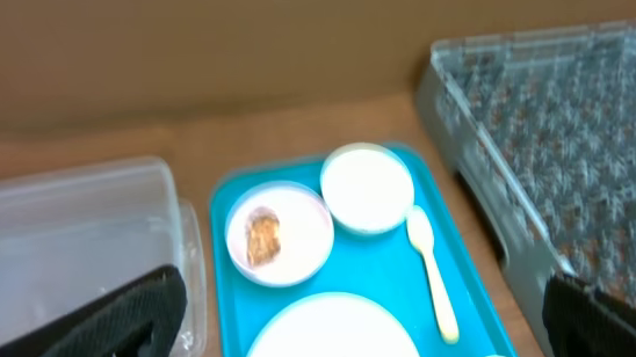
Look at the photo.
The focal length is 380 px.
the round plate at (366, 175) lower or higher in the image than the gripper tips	Higher.
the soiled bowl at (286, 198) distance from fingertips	38.7 centimeters.
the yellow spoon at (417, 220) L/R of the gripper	Right.
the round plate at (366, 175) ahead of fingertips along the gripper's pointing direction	39.0 centimeters.
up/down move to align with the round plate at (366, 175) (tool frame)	19.0 centimeters down.
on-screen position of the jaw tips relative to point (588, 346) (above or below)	Above.
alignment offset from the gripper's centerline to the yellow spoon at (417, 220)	6.9 centimeters right, 23.1 centimeters down.
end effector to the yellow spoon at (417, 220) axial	34.1 centimeters.
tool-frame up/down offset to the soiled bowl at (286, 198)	18.6 centimeters down.
